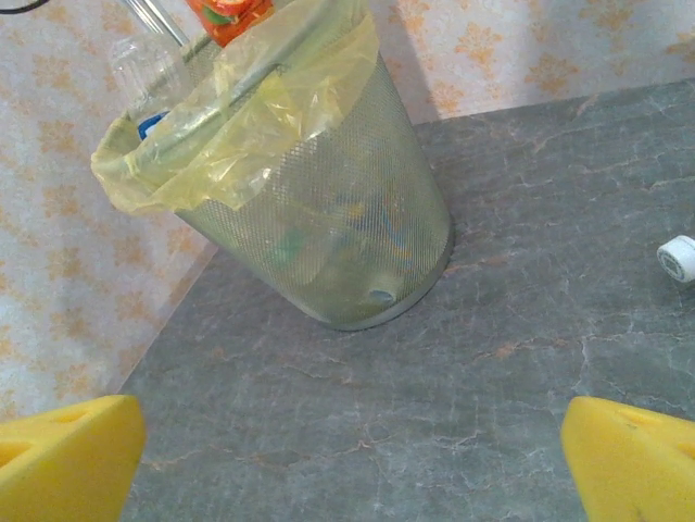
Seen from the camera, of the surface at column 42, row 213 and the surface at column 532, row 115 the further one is the surface at column 42, row 213.
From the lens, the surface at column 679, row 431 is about 2.9 inches away.
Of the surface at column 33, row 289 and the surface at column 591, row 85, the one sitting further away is the surface at column 33, row 289.
